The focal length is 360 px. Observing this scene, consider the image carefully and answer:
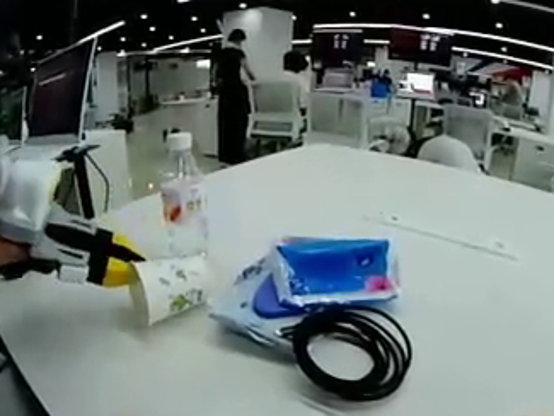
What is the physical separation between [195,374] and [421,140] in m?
2.836

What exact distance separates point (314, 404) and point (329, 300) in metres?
0.132

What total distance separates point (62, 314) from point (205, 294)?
0.648 ft

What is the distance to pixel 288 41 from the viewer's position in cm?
561.6

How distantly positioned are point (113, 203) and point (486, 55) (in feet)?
19.115

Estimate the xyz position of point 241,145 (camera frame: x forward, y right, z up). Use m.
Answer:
(3.753, -0.382, 0.659)

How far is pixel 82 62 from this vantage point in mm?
699

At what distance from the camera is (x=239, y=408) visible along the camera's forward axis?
262 millimetres

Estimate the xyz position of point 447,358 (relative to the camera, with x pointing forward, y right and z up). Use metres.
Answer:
(0.301, 0.166, -0.145)

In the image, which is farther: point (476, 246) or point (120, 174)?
point (120, 174)

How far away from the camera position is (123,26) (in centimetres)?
544.1

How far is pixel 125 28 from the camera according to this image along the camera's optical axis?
17.938 ft

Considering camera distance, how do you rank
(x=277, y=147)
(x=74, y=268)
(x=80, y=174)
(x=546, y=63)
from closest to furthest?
(x=74, y=268) < (x=80, y=174) < (x=277, y=147) < (x=546, y=63)

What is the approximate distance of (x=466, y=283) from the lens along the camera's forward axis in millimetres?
430

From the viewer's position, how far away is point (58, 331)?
1.157ft

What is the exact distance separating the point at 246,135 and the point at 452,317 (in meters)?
3.413

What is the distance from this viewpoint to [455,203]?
0.740 meters

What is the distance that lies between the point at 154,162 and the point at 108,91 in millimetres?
2264

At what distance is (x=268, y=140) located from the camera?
3204mm

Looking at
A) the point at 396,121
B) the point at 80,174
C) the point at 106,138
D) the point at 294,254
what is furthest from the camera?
the point at 396,121

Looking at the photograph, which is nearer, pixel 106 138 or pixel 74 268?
pixel 74 268

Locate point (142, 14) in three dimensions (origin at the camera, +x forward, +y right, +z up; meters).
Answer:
(5.306, -2.406, 3.419)

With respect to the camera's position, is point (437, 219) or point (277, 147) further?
point (277, 147)
